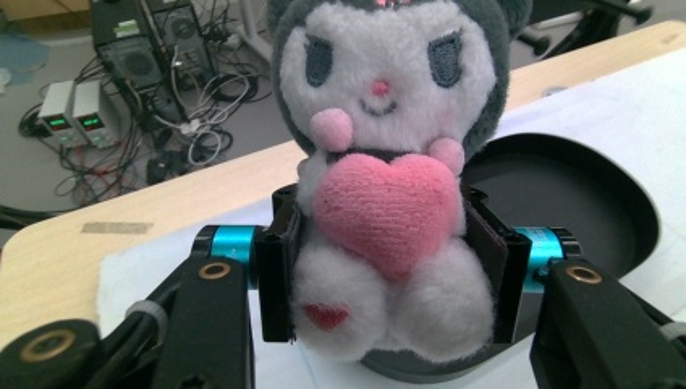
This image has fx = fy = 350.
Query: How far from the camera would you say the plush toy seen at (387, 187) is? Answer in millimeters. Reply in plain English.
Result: From where the picture was taken, the plush toy seen at (387, 187) is about 73 mm away.
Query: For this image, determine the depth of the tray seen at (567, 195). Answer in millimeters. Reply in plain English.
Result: The distance from the camera to the tray seen at (567, 195) comes out to 335 mm.
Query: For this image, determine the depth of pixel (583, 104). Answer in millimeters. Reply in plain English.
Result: The distance from the camera to pixel (583, 104) comes out to 422 mm.
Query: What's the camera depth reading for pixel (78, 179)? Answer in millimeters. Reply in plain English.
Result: The z-distance from the camera to pixel (78, 179) is 1210 mm.
